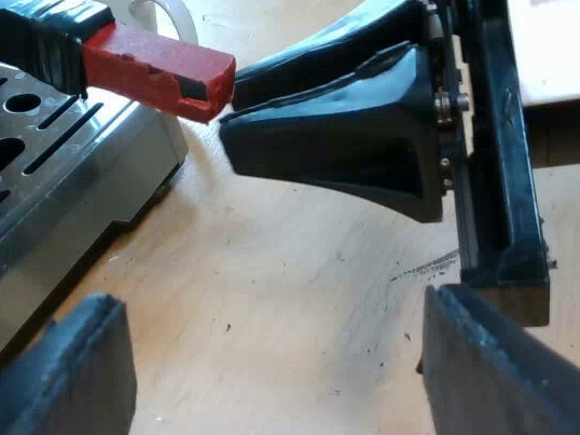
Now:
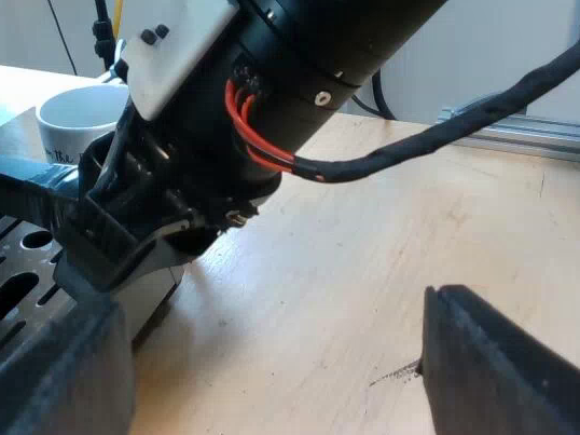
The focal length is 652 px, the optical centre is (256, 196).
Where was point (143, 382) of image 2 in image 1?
[142, 266]
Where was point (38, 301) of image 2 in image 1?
[24, 170]
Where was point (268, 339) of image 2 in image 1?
[280, 228]
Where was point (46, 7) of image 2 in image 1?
out of view
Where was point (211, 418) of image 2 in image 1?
[217, 307]
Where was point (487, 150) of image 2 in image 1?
hidden
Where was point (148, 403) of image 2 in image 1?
[147, 288]
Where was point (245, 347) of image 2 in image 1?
[254, 234]
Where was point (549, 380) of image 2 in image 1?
on the gripper
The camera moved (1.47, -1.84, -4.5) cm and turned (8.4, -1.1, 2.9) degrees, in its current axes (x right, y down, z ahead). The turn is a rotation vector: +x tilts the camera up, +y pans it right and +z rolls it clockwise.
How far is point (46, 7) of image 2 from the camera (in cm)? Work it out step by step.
In image 1: out of view, so can't triangulate
Estimated depth ≈ 148.2 cm
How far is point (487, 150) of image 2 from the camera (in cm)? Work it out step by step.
In image 1: hidden, so can't triangulate
Estimated depth ≈ 58.8 cm
